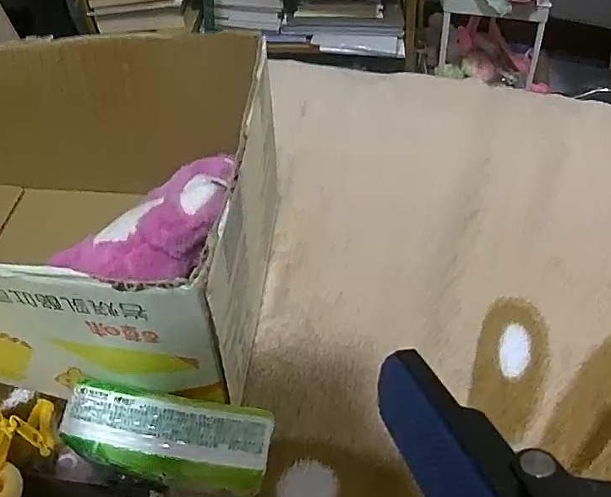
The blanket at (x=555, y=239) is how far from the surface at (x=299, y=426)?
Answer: The segment joining the surface at (x=299, y=426) and the blanket at (x=555, y=239) has a length of 18.8 centimetres.
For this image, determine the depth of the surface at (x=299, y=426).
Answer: Along the camera's viewing axis, the surface at (x=299, y=426) is 22.9 centimetres out.
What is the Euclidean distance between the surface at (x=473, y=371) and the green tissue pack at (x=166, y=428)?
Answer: Taking depth into account, the surface at (x=473, y=371) and the green tissue pack at (x=166, y=428) are 15.1 centimetres apart.
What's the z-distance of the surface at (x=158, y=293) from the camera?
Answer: The camera depth at the surface at (x=158, y=293) is 13.7 centimetres.
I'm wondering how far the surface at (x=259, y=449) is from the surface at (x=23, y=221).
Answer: The real-world distance between the surface at (x=23, y=221) and the surface at (x=259, y=449) is approximately 22.2 centimetres.
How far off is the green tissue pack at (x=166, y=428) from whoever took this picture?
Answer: The green tissue pack at (x=166, y=428) has a depth from the camera of 16.9 centimetres.
